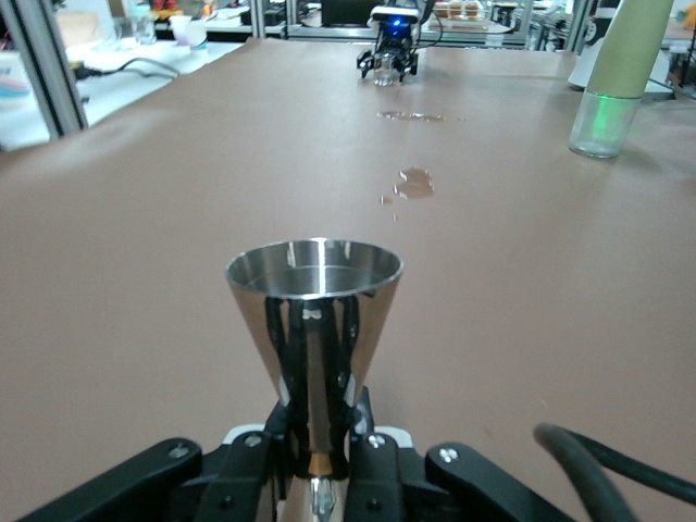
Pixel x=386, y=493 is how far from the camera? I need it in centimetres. About 9.0 centimetres.
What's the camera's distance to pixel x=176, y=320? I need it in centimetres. Somewhere near 30.1 centimetres.
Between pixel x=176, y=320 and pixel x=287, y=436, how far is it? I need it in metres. They're about 0.200 metres apart.
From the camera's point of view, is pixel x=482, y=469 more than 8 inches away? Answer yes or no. no
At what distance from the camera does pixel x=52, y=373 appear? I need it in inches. 10.1 inches from the camera.
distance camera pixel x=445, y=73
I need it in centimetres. 112.2 centimetres or so.
